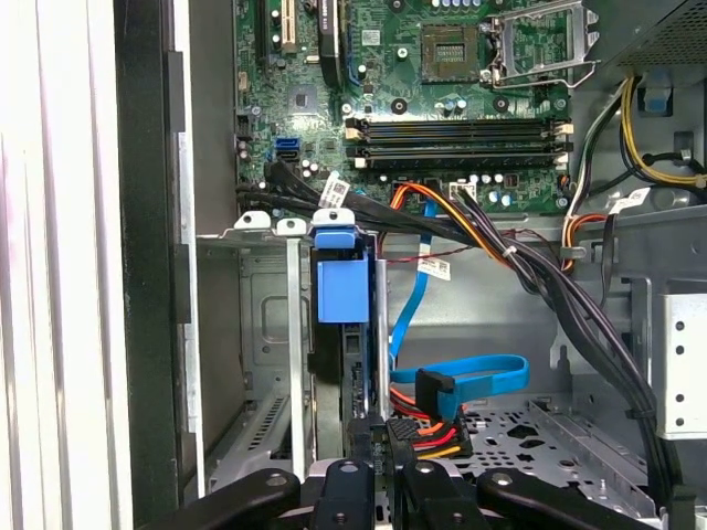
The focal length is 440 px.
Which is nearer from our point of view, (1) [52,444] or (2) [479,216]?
(2) [479,216]

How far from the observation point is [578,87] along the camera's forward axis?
33.0 centimetres

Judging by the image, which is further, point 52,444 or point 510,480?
point 52,444

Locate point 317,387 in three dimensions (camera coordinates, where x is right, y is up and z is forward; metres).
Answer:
(-0.015, -0.050, 0.191)

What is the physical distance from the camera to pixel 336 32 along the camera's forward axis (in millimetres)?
253

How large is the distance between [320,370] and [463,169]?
0.646ft

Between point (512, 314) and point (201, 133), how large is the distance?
0.845ft

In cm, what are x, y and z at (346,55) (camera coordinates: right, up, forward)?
(-0.4, 14.1, 28.5)

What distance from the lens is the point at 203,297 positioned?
0.800 feet

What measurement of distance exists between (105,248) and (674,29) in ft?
1.350

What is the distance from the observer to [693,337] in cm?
17.9

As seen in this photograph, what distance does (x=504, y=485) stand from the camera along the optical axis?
96 mm

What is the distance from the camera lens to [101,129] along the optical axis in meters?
0.345

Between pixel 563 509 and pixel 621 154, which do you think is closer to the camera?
pixel 563 509

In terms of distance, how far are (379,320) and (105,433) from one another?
28.4cm

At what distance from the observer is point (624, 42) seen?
26.7 centimetres

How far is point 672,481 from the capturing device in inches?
7.85

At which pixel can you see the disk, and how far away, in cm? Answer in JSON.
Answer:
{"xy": [340, 289], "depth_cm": 18.5}
